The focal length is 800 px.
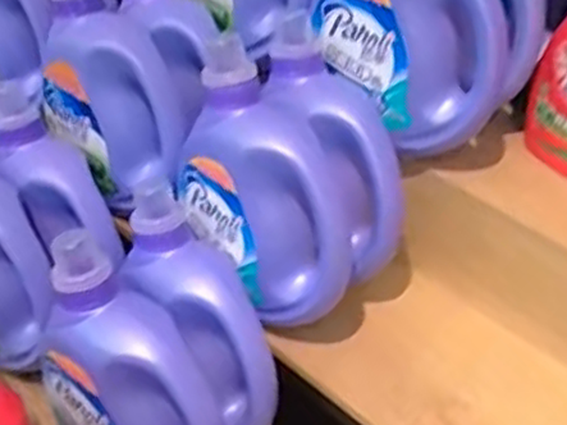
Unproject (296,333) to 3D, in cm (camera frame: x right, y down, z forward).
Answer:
(1.4, 13.0, 86.2)

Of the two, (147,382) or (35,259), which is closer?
(147,382)

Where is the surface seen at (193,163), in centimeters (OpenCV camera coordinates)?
(-9.4, -5.1, 83.6)

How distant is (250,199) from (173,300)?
129mm

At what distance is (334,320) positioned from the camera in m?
0.905

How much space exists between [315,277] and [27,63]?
1.736 feet

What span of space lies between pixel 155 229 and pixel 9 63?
41.4 centimetres

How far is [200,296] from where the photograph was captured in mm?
814

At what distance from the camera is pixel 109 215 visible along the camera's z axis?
97.3 centimetres

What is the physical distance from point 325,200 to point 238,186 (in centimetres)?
8.9

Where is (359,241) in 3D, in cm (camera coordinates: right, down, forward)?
(8.0, 3.0, 84.3)

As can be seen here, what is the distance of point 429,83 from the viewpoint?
0.853m

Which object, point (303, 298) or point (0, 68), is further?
point (0, 68)

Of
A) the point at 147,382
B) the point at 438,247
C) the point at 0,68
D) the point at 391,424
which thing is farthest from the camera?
the point at 0,68

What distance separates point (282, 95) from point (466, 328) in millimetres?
347

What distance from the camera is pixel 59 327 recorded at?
77.1 cm

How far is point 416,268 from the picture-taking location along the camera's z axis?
96.0cm

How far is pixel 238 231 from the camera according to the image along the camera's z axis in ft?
2.705

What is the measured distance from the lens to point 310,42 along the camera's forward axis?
2.921 ft

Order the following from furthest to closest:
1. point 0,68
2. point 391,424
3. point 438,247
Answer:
point 0,68
point 438,247
point 391,424

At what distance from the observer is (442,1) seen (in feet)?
2.683

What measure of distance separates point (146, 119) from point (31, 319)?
26.4cm

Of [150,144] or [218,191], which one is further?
[150,144]
